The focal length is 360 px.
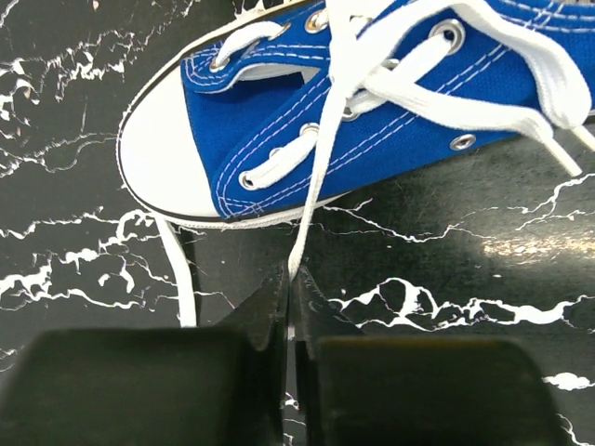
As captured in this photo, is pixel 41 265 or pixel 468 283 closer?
pixel 468 283

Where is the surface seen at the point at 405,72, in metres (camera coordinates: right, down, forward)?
(0.030, -0.043, 0.102)

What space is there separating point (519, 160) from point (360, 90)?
0.089 metres

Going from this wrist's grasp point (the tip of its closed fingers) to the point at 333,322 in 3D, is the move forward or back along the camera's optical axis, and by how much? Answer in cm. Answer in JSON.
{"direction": "back", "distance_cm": 6.4}

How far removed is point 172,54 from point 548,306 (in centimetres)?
22.4

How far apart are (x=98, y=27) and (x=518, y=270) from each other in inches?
10.13

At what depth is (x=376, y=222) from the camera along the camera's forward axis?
17.7cm

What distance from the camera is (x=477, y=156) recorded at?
0.158 m

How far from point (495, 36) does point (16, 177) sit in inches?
11.54

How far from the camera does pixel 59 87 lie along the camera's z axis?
223mm

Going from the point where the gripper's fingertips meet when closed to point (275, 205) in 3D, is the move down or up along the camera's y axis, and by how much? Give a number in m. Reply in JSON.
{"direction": "up", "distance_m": 0.028}

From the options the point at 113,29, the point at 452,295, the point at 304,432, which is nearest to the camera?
the point at 304,432

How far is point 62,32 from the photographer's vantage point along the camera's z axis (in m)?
0.215

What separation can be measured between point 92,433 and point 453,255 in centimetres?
16.6

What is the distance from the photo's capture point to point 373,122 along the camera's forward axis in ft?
0.389

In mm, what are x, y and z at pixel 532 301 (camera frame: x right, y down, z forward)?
(105, 34, 162)

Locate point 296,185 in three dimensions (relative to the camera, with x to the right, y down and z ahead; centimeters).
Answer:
(-0.1, -1.6, 14.4)

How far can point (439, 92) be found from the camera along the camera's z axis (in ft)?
0.350

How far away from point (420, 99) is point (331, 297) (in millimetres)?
116

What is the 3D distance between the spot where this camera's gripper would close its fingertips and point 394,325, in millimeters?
69

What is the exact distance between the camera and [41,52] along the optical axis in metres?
0.223

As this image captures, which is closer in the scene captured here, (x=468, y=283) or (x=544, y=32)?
(x=544, y=32)

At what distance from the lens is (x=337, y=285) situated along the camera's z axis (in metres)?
0.189

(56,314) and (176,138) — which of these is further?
(56,314)

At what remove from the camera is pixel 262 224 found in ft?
0.575

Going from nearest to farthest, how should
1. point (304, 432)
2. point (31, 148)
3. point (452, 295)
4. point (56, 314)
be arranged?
point (304, 432) < point (452, 295) < point (31, 148) < point (56, 314)

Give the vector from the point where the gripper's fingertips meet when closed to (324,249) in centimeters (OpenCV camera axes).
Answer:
(1.5, -0.7, 3.9)
